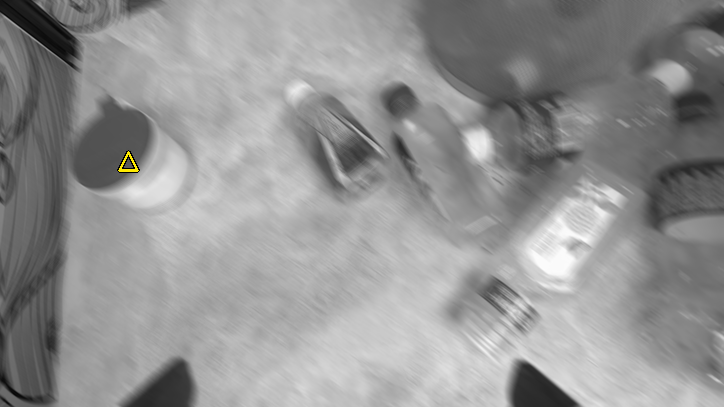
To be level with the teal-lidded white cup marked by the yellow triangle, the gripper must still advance nine inches.
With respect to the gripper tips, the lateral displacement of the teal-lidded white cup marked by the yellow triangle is eight inches to the left.
